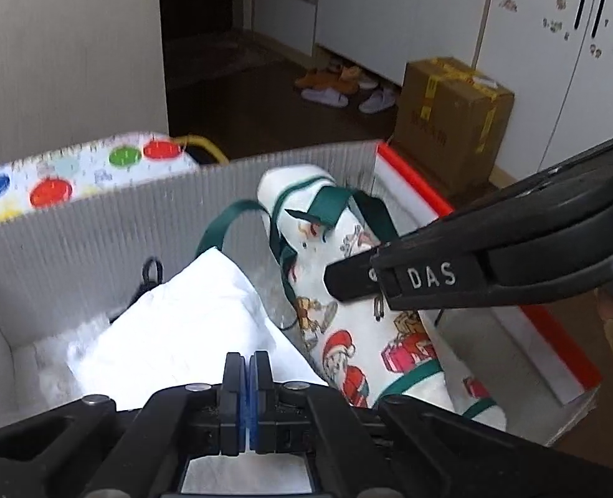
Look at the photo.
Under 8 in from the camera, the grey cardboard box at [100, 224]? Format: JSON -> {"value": false}
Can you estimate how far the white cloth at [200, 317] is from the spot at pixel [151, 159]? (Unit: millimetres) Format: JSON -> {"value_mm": 323}
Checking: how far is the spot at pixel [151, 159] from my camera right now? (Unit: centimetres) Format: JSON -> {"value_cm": 45.2}
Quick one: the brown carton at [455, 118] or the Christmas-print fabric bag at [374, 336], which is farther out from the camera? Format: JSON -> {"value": "brown carton"}
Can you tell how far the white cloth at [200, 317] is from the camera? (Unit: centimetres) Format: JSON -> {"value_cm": 17.6}
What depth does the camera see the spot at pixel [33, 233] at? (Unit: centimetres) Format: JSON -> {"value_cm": 22.9}
